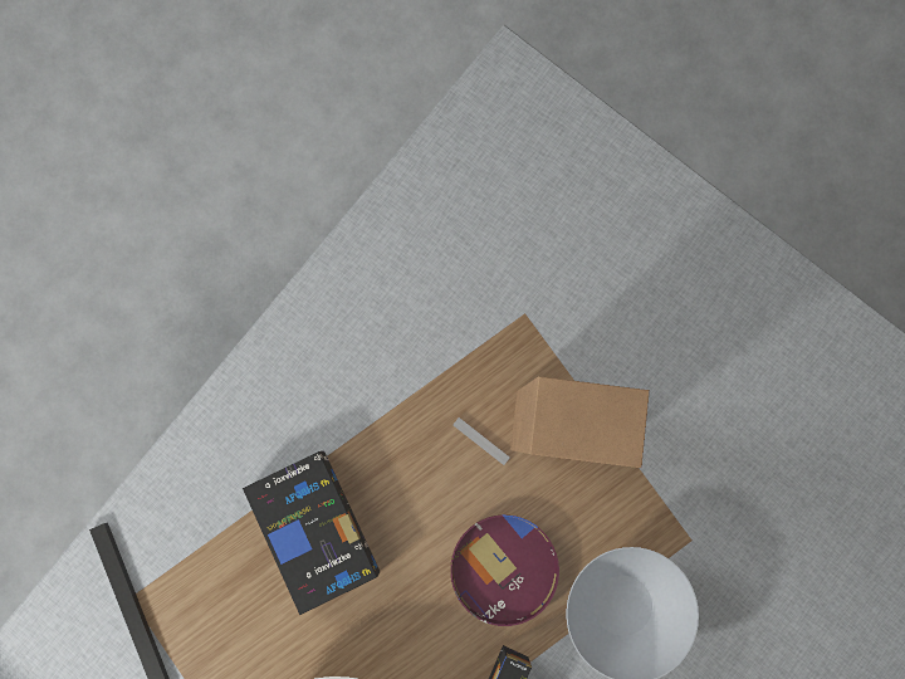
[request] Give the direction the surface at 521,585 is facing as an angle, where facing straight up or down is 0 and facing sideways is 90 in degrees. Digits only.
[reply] 0
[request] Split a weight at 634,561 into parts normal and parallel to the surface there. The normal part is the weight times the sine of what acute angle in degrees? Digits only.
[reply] 37
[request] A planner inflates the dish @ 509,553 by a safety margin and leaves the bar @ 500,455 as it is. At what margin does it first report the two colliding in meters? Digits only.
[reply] 0.053
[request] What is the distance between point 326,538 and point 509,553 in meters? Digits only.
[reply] 0.197
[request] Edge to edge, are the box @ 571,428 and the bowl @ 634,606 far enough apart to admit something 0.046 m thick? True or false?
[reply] True.
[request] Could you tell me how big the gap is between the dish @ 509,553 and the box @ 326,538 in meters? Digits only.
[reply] 0.075
